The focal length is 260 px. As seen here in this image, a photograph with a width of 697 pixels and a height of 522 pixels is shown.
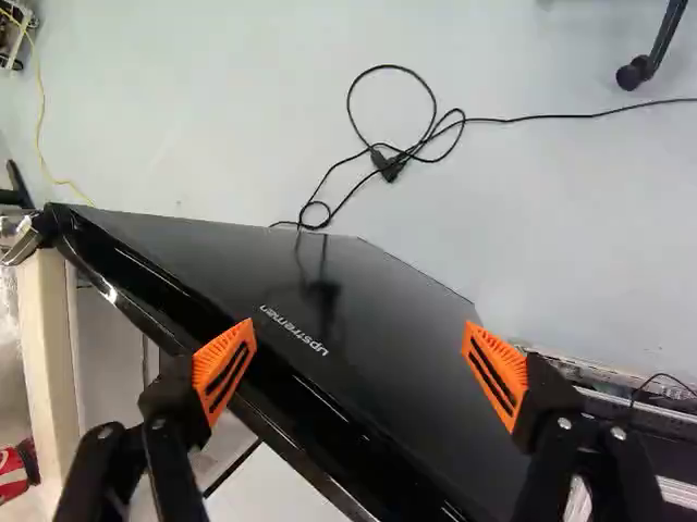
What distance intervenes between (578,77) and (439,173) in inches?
17.84

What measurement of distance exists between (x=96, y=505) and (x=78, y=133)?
231.0 centimetres

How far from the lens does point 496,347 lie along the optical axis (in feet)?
0.475

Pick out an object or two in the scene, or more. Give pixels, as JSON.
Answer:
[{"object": "black cable", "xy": [392, 163]}]

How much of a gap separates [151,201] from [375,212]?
120.2cm

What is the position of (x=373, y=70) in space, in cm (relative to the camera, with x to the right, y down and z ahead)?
(5.0, -70.8, 91.1)

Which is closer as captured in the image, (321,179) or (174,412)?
(174,412)

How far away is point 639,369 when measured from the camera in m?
0.716

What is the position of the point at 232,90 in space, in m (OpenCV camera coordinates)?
(-0.543, -0.775, 1.109)

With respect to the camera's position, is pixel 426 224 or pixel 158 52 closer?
pixel 426 224

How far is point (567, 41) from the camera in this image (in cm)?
72.5

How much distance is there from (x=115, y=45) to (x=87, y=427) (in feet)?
6.616

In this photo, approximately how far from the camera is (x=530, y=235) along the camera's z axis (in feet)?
2.601

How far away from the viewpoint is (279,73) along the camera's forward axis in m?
1.030

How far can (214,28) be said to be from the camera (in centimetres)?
111.4

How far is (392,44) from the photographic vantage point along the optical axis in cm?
88.1

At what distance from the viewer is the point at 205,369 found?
0.130m

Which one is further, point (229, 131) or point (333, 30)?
point (229, 131)
